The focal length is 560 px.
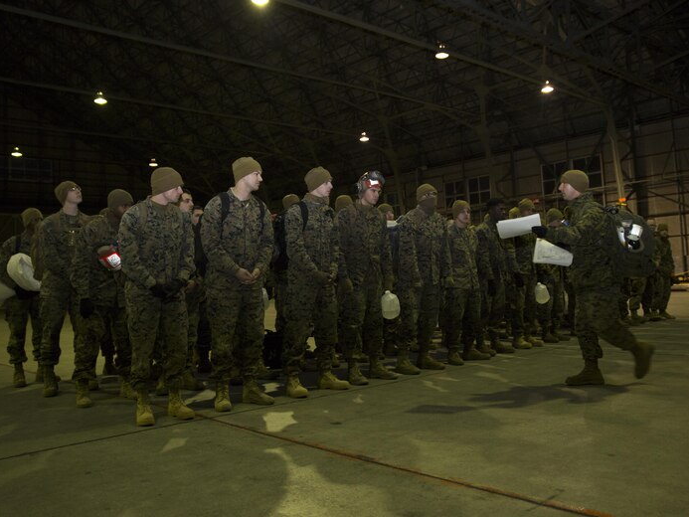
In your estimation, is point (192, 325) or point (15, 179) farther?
point (15, 179)

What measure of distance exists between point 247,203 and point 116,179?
3182 cm

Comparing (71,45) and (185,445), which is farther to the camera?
(71,45)

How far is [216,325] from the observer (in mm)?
4796

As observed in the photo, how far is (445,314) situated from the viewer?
6.90m

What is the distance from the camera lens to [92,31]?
13882mm

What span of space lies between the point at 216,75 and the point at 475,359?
2048 cm

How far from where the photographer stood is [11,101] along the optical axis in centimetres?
3005

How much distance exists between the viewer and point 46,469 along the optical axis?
333 centimetres

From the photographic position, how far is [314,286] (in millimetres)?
5332

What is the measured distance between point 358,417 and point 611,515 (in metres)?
2.20

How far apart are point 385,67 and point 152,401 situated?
1866cm

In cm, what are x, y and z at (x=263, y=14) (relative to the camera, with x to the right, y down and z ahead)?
(-285, -864, 1987)

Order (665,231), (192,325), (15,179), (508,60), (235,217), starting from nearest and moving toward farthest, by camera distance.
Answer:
(235,217) < (192,325) < (665,231) < (508,60) < (15,179)

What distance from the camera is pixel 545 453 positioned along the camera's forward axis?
327 cm

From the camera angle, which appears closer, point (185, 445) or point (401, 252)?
point (185, 445)

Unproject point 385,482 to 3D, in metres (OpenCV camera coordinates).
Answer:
(0.21, 1.16, 2.89)

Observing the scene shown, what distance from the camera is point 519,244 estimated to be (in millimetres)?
8247

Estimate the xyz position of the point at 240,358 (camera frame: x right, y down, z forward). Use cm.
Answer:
(-96, 92, 514)

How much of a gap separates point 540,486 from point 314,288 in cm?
298

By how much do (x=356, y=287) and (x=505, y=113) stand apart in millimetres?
20990

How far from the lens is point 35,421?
4624 mm

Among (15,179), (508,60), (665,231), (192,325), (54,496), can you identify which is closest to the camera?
(54,496)
